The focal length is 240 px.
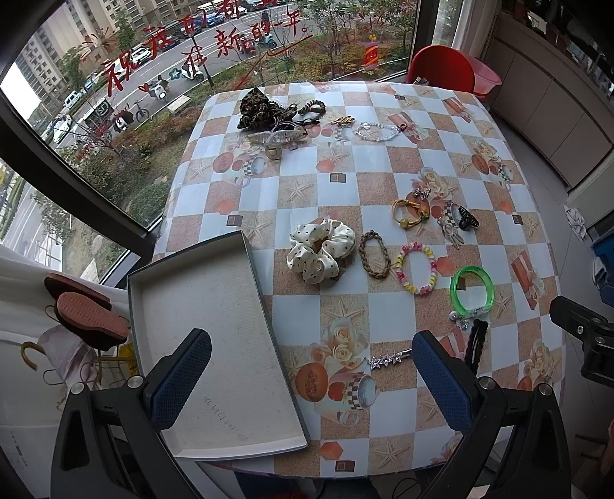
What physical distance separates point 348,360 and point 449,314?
5.99 inches

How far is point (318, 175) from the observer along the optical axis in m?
0.380

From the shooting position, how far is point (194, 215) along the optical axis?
14.54 inches

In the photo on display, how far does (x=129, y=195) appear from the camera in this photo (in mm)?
1355

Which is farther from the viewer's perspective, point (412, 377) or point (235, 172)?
point (235, 172)

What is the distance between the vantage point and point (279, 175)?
0.386m

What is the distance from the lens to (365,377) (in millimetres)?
264

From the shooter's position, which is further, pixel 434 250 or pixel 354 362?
pixel 434 250

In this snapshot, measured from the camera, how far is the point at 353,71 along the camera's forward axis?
1.620 meters

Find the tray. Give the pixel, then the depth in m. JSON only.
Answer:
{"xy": [214, 307], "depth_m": 0.307}

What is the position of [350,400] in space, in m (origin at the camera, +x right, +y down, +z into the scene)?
(0.054, 0.189, 0.254)

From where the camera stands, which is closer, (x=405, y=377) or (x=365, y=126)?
(x=405, y=377)

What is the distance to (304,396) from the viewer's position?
262mm

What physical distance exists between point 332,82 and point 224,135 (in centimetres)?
30.1

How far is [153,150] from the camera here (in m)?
1.494

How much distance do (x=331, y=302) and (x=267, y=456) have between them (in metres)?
0.236

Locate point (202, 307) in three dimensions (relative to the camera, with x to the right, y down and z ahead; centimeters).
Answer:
(-14.7, 8.0, 30.8)

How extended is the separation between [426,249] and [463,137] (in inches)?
12.17
